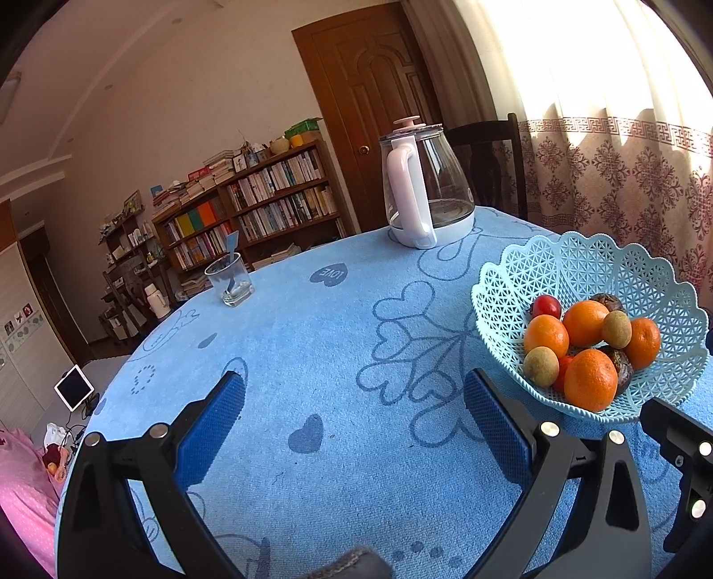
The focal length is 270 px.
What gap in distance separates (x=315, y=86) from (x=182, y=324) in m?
1.91

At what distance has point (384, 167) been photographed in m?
0.42

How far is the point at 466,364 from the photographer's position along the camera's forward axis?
0.670 feet

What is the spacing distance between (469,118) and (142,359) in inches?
69.38

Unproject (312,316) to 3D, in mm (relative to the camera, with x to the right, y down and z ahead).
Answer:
(-52, 29, 341)

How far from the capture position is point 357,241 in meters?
0.53

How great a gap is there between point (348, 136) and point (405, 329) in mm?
1877

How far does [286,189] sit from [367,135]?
69.6 cm

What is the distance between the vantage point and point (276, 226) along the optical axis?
1944 mm

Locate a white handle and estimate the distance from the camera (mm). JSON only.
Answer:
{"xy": [423, 196], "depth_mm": 368}

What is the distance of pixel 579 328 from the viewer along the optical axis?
0.500 ft

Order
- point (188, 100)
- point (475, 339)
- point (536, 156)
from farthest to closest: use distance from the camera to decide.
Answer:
point (188, 100) > point (536, 156) > point (475, 339)

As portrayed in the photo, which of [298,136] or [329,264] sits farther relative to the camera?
[298,136]

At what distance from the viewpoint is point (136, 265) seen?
1.76 m

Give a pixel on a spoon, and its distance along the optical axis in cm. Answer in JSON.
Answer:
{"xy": [229, 279], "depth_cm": 44.1}

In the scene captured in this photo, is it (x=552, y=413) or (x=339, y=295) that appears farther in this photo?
(x=339, y=295)

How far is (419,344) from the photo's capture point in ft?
0.80

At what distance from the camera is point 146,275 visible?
1.81 metres

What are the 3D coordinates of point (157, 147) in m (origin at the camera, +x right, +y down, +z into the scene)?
(-1.771, -1.322, 1.735)
